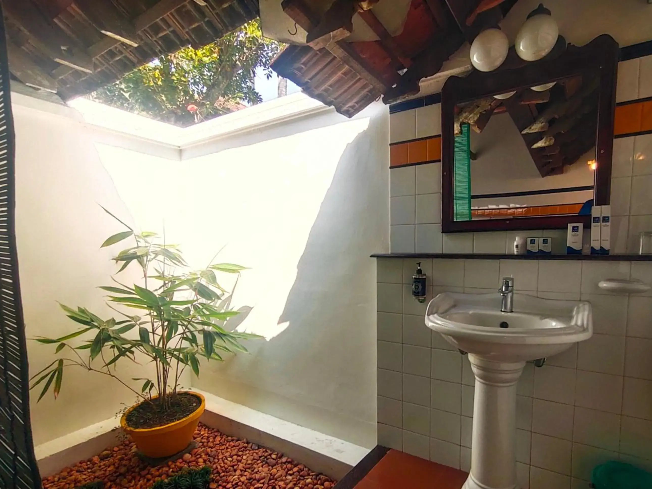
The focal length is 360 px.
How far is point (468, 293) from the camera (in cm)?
139.8
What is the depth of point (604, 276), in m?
1.211
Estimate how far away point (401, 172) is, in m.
1.563
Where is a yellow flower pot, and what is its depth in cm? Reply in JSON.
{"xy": [165, 433], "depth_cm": 166.6}
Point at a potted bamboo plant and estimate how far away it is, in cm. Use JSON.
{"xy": [155, 337], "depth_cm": 189.3}
